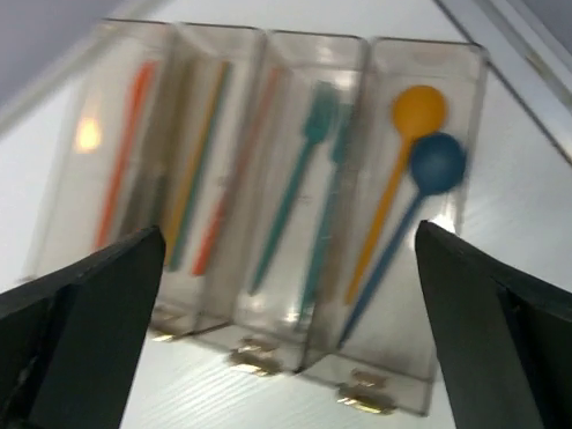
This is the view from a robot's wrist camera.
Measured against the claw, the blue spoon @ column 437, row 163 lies right.
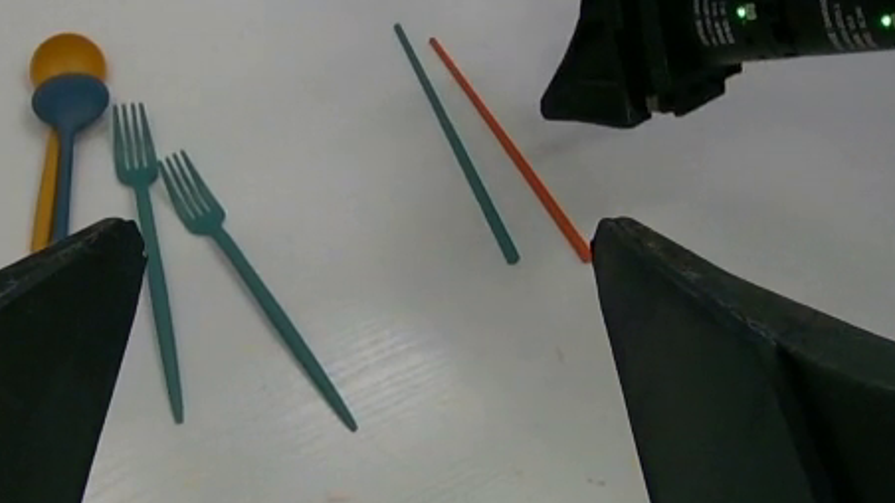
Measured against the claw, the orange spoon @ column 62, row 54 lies left.
